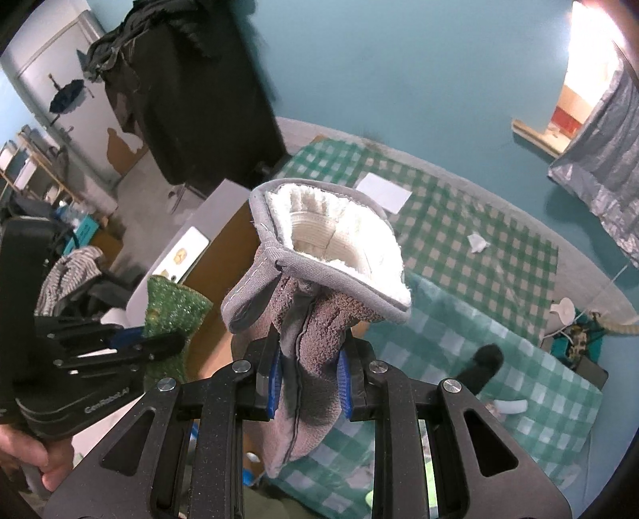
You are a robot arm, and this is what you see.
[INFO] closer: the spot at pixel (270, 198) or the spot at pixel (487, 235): the spot at pixel (270, 198)
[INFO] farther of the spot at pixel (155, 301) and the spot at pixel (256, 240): the spot at pixel (256, 240)
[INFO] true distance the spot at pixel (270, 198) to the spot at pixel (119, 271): 78.4 inches
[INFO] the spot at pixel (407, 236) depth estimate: 28.7 inches
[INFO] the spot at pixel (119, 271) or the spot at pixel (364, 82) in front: the spot at pixel (364, 82)
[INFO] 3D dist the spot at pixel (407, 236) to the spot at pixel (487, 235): 12.0 inches
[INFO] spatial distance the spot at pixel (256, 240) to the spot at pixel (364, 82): 26.8 inches
